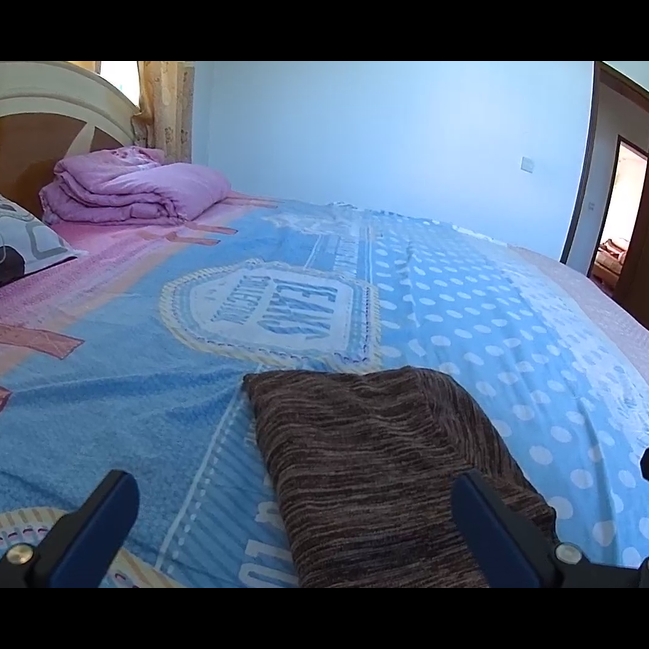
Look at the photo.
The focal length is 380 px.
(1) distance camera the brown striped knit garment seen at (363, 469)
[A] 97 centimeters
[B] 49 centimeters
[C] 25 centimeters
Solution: C
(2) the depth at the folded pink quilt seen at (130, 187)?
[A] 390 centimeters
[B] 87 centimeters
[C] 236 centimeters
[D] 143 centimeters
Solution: B
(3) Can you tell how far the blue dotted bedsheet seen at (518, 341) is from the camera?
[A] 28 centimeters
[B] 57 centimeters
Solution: B
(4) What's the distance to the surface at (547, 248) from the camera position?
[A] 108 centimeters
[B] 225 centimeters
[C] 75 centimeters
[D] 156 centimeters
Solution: B
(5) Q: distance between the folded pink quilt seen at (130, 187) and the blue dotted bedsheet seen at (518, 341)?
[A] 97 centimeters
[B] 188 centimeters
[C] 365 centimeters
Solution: A
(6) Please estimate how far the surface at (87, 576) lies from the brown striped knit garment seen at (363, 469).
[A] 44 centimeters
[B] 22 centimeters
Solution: B
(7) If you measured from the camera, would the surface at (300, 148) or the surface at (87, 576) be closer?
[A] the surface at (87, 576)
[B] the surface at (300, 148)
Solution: A
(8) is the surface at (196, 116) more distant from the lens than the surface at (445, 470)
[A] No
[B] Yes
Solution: B
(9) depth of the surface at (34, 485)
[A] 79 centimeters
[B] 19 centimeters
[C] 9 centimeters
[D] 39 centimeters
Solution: B
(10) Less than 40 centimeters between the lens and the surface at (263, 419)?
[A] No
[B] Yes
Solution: B
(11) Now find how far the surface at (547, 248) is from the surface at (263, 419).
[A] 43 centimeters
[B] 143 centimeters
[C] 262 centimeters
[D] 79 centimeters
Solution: C
